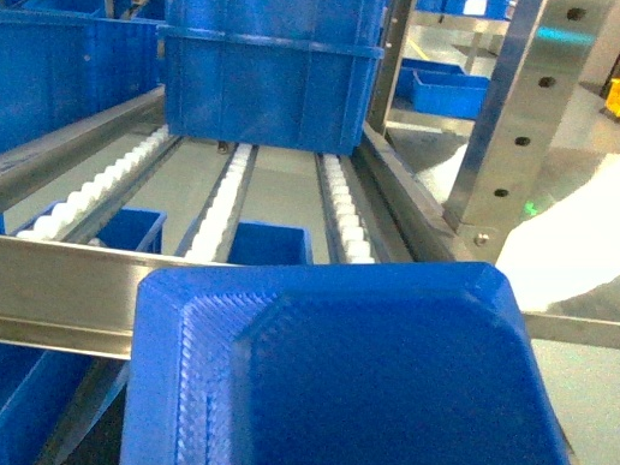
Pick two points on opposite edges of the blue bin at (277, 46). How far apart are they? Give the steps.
Real size ~ 33.2 cm
Edges: (165, 39), (382, 53)
Apparent size = sqrt((382 - 165)**2 + (53 - 39)**2) = 217 px
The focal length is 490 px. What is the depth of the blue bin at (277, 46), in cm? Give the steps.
Distance = focal length * real size / apparent size = 490 * 33.2 / 217 = 75.0 cm
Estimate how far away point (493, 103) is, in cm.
41.2
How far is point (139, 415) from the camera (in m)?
0.067
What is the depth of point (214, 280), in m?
0.075
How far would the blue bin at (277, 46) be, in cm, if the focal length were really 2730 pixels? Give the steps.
Distance = focal length * real size / apparent size = 2730 * 33.2 / 217 = 417.7 cm
